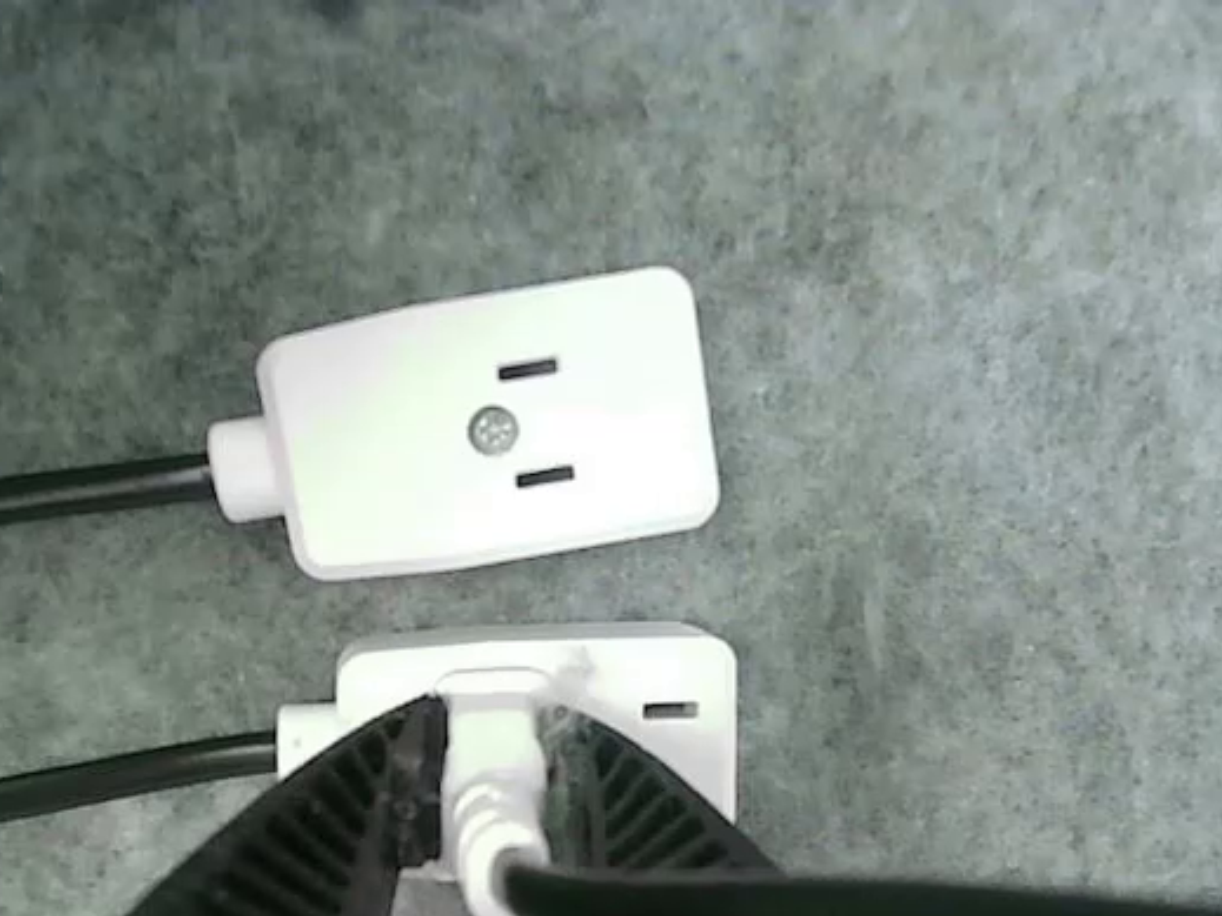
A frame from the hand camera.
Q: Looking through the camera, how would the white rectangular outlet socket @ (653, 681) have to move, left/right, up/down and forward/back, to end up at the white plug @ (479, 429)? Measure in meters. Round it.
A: 0.02 left, then 0.03 up, then 0.00 back
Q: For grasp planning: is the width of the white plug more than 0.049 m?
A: No.
